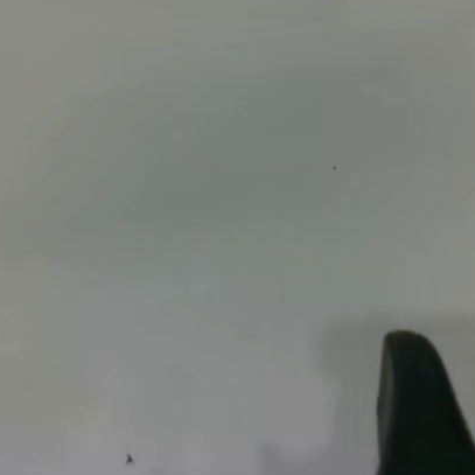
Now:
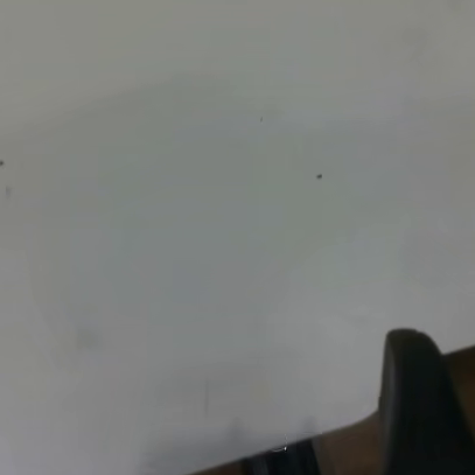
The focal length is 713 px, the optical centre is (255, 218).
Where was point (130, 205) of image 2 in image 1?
out of view
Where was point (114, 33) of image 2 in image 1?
[309, 276]
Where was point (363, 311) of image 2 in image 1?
out of view
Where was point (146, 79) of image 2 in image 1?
[346, 364]
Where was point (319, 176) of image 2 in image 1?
out of view
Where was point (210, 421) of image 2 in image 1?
out of view
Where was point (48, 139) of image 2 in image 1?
[188, 431]
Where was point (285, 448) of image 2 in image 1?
out of view
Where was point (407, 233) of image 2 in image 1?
out of view
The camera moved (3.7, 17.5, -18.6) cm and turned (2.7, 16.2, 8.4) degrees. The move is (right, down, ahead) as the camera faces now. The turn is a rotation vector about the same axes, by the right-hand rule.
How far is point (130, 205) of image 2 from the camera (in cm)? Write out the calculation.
In image 1: out of view, so can't triangulate
Depth ≈ 47.6 cm
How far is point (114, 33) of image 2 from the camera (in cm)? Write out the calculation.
In image 1: (309, 276)
Lens distortion: small
Without the rotation = (309, 276) rotated by (-2.7, -16.2, -8.4) degrees = (116, 318)
Disparity in y = 318 - 33 = 285 px
Pixels from centre = 318 - 218 = 100 px
Depth = (focal length × move down - pixels from centre × move ahead) / disparity = (713 × 17.5 - 100 × (-18.6)) / 285 = (12477.5 - (-1860)) / 285 = 14337.5 / 285 = 50.3 cm
